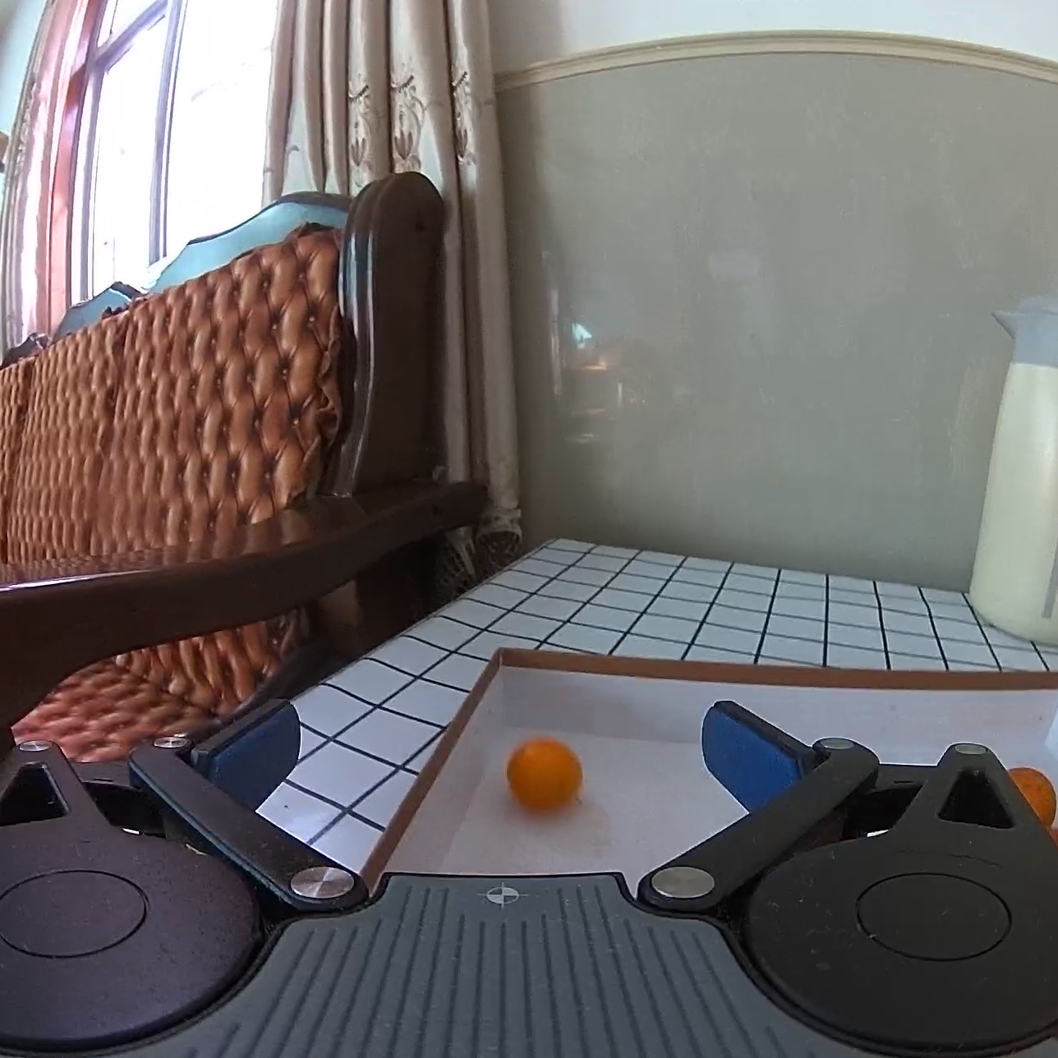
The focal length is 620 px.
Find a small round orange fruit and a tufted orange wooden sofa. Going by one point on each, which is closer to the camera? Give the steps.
Small round orange fruit: at (543, 773), depth ~ 24.4 cm
Tufted orange wooden sofa: at (159, 434), depth ~ 67.7 cm
Comparison: 24.4 < 67.7
Answer: small round orange fruit
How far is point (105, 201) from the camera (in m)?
1.296
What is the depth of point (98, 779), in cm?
8.0
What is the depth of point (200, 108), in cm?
97.0
